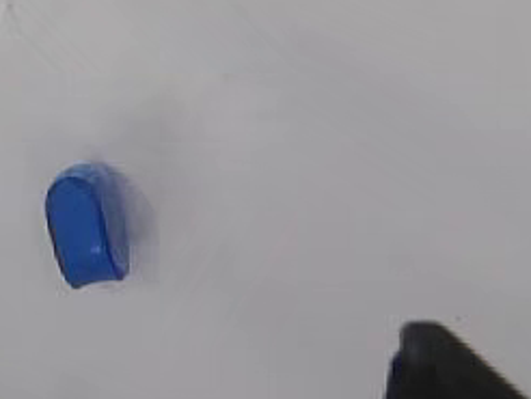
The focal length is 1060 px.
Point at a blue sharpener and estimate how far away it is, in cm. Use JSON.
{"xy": [85, 214], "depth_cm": 33.6}
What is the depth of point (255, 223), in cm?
36.2
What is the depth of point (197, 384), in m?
0.366
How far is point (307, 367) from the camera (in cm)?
36.0
